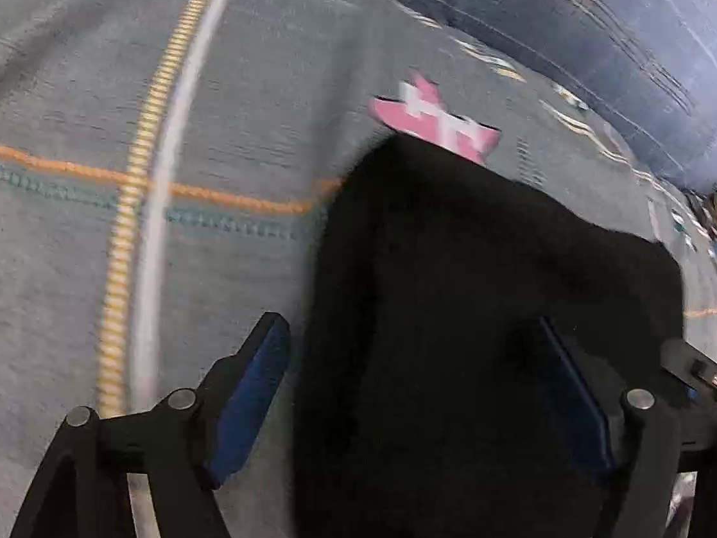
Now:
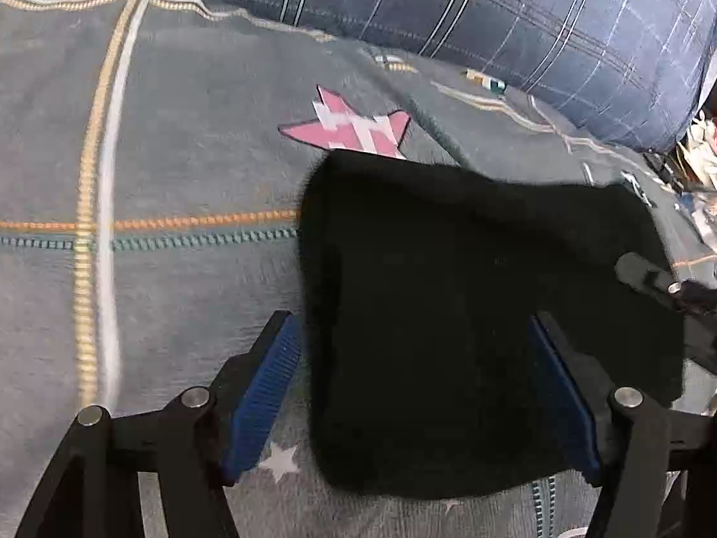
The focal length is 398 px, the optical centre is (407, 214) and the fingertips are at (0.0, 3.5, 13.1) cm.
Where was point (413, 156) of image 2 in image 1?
[495, 168]
